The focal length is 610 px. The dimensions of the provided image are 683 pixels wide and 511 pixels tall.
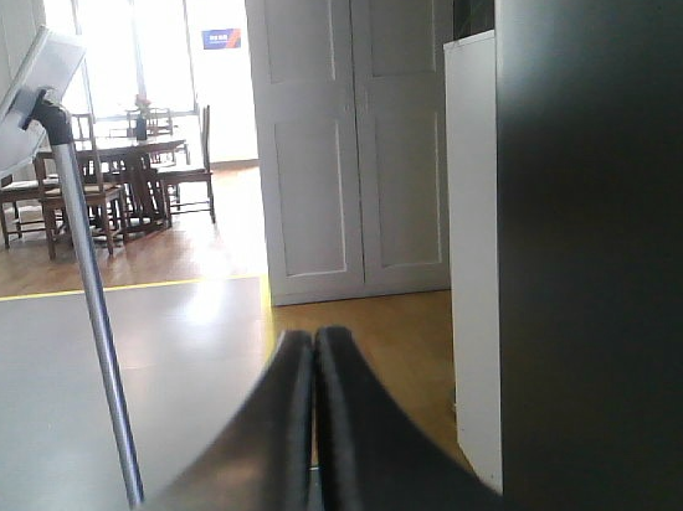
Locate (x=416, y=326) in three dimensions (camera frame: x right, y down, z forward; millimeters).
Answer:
(279, 265, 2339)

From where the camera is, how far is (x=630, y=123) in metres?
0.726

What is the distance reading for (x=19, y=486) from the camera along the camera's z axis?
1.714 metres

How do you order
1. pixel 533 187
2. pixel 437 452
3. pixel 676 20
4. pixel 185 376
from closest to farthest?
pixel 437 452 < pixel 676 20 < pixel 533 187 < pixel 185 376

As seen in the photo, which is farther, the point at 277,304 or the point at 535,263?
the point at 277,304

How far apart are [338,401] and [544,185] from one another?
909 mm

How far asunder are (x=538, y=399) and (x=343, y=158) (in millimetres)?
1552

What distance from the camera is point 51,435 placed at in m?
1.941

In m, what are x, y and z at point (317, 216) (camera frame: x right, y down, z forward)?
(-0.100, -0.162, 2.528)

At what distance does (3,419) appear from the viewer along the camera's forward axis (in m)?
2.075

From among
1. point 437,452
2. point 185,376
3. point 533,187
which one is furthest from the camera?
point 185,376

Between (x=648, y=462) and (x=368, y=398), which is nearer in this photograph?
(x=368, y=398)

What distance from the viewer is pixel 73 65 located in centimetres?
76.7

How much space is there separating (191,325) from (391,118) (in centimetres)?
119.4

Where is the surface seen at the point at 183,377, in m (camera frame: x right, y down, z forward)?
(-0.557, 0.429, 2.178)

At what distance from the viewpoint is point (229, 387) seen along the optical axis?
207.9 cm

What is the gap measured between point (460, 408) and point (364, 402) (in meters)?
1.659

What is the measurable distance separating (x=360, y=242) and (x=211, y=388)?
871mm

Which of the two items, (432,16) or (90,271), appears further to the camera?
(432,16)

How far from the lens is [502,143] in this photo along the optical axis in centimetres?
106.5

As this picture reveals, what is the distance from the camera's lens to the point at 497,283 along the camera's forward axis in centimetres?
128.2

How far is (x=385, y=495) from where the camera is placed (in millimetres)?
68

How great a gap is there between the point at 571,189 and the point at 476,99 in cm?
49.4
